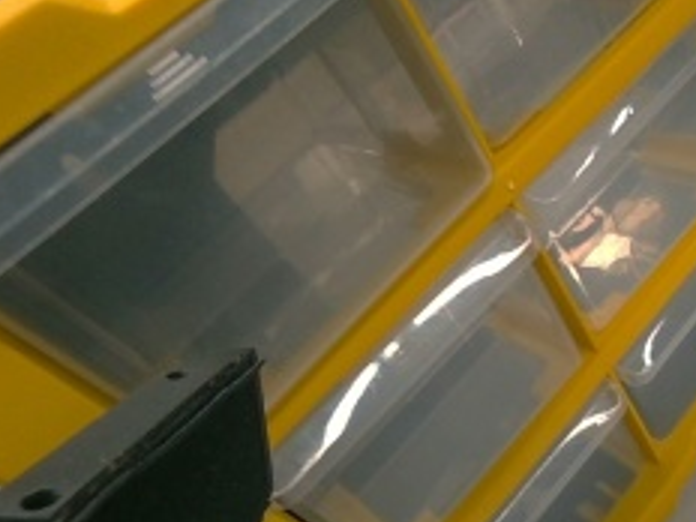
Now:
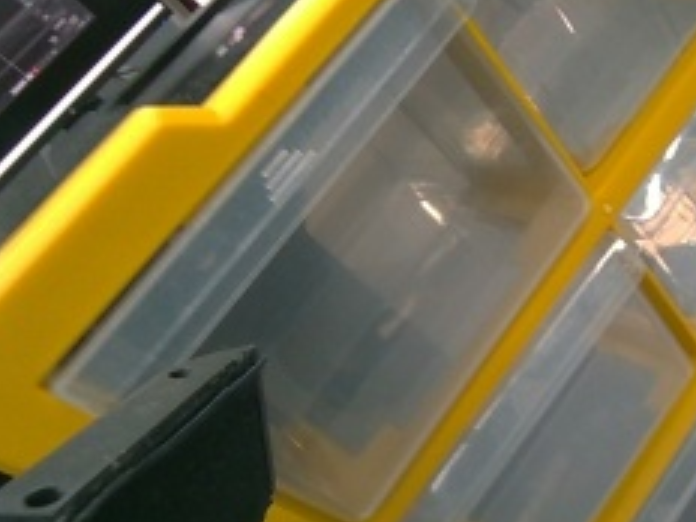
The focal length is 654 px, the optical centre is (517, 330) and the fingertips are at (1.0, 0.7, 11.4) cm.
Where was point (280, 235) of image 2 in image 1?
[160, 135]
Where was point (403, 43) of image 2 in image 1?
out of view
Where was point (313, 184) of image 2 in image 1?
[202, 91]
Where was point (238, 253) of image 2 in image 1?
[111, 145]
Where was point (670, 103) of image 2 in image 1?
[585, 94]
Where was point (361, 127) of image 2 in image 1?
[261, 45]
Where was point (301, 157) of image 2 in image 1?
[192, 62]
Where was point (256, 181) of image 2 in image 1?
[141, 77]
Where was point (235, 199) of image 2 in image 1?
[115, 91]
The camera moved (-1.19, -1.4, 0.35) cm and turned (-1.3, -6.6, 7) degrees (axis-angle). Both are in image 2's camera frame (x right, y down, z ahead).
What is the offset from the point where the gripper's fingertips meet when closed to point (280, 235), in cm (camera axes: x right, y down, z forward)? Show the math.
In image 1: (160, 135)
Lens distortion: small
With the camera's turn undone = (160, 135) rotated by (1.3, 6.6, -7) degrees = (230, 168)
Parallax in y = 168 − 235 = -67 px
Pixels from centre = 168 − 330 = -162 px
Depth = (focal length × move down − pixels from centre × move ahead) ÷ parallax = (654 × (-1.4) − (-162) × 0.35) ÷ (-67) = (-915.6 − (-56.7)) ÷ (-67) = -858.9 ÷ (-67) = 12.8 cm
Right of the camera = (x − centre x) × depth ÷ focal length = (280 − 517) × 12.8 ÷ 654 = -4.6 cm
Down from the camera = (y − centre y) × depth ÷ focal length = (235 − 330) × 12.8 ÷ 654 = -1.9 cm
Offset = (right, down, depth) − fingertips = (-4.6, -1.9, 12.8) − (1.0, 0.7, 11.4) = (-5.6, -2.6, 1.4) cm
If I closed now, would that point be between the fingertips? no
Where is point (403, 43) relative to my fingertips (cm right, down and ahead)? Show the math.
In image 1: out of view, so can't triangulate
Estimated depth ≈ 14.1 cm
Right of the camera = (x − centre x) × depth ÷ focal length = (403 − 517) × 14.1 ÷ 654 = -2.5 cm
Down from the camera = (y − centre y) × depth ÷ focal length = (43 − 330) × 14.1 ÷ 654 = -6.2 cm
Offset = (right, down, depth) − fingertips = (-2.5, -6.2, 14.1) − (1.0, 0.7, 11.4) = (-3.5, -6.9, 2.7) cm
If I closed now, would that point be between the fingertips? no
